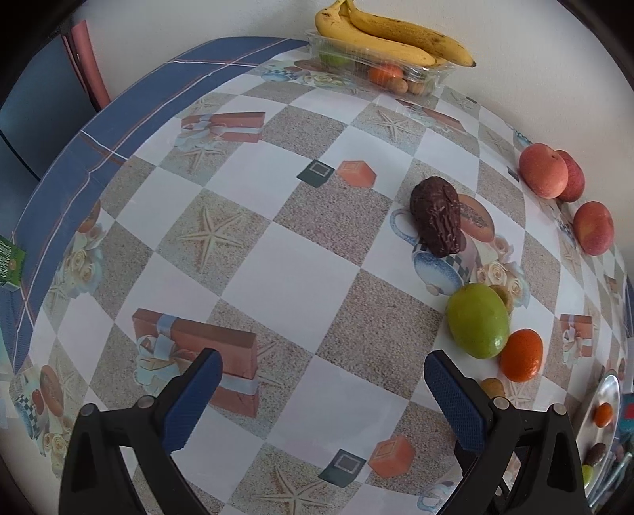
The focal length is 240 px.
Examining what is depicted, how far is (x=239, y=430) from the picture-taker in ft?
0.380

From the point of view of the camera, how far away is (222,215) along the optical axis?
157mm

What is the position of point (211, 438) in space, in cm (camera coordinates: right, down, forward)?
(-6.6, 9.6, 11.2)

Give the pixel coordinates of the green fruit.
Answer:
(478, 321)

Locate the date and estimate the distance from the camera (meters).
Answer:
(436, 221), 0.144 meters

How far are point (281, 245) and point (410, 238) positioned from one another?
90 mm

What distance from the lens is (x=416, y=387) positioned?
132mm

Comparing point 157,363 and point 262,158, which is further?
point 262,158

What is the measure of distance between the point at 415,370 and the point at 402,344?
0.020 m

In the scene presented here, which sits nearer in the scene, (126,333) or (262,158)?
(126,333)

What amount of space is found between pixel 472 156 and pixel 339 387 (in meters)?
0.256

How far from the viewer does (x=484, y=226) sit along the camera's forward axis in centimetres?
17.3

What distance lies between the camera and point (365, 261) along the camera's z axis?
155 millimetres

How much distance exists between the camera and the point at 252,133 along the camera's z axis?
181mm

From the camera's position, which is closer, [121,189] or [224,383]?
[224,383]

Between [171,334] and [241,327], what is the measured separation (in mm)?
48

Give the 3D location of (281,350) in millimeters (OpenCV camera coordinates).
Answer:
(-23, 41, 134)

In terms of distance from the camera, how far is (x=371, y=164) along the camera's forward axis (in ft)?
0.590

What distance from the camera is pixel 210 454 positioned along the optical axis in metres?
0.108
